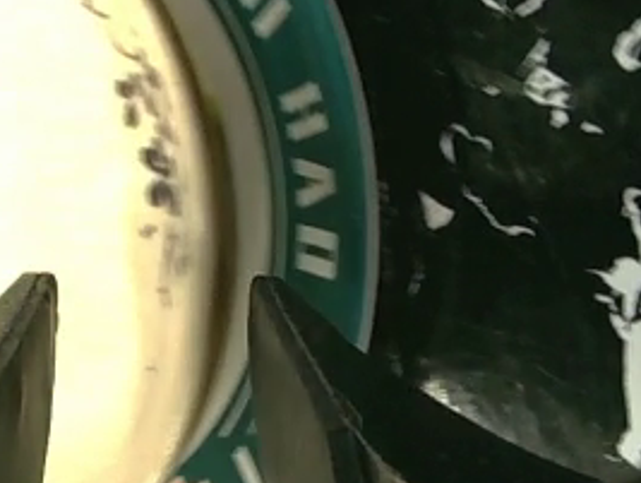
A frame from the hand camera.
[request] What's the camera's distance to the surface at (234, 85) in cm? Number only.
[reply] 16
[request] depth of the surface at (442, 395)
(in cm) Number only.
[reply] 18
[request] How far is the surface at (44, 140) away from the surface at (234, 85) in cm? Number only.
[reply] 4
